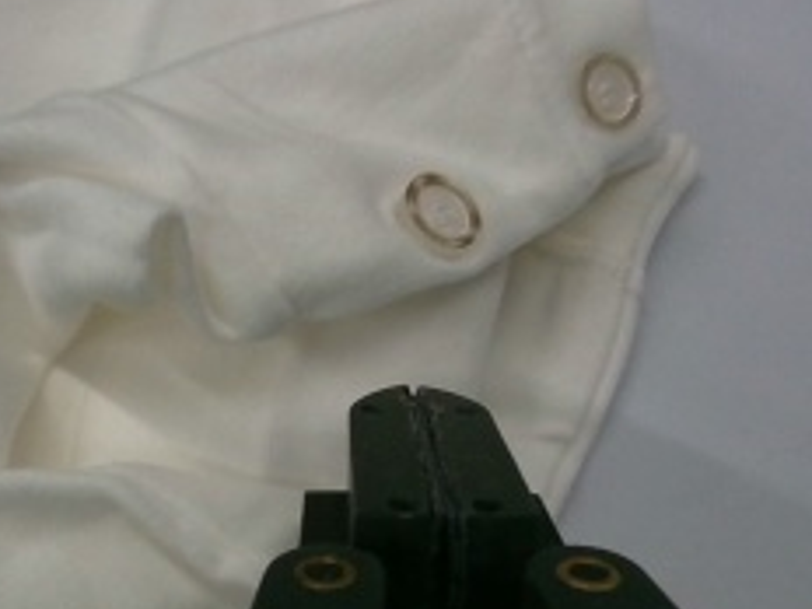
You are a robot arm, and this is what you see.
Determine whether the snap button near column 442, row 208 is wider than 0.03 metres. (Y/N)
N
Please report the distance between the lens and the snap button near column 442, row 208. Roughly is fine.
It's about 12 centimetres away.
